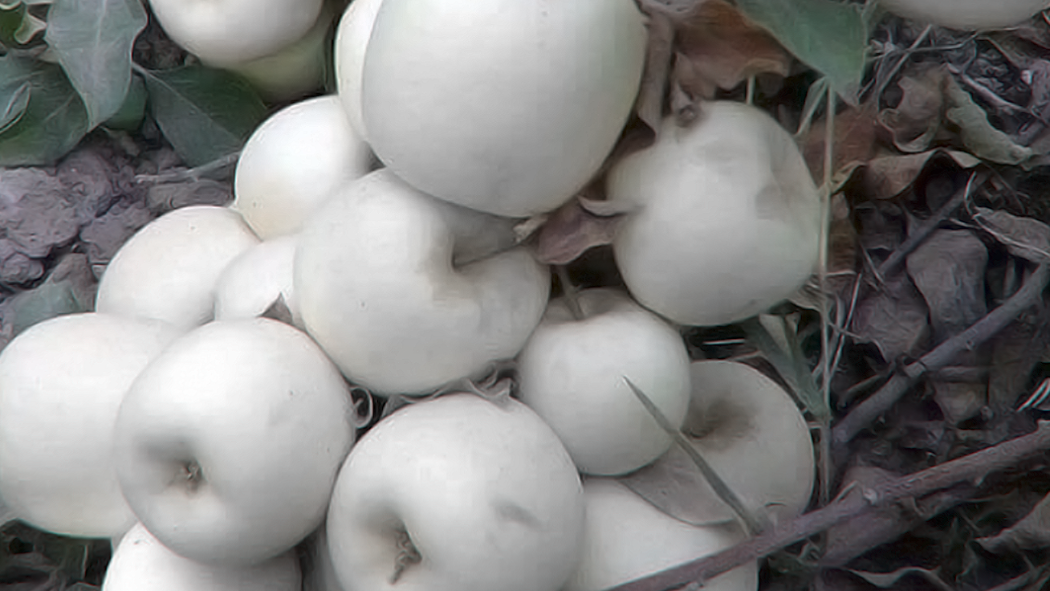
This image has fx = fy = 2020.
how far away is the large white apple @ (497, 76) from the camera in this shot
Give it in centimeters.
56.8 cm

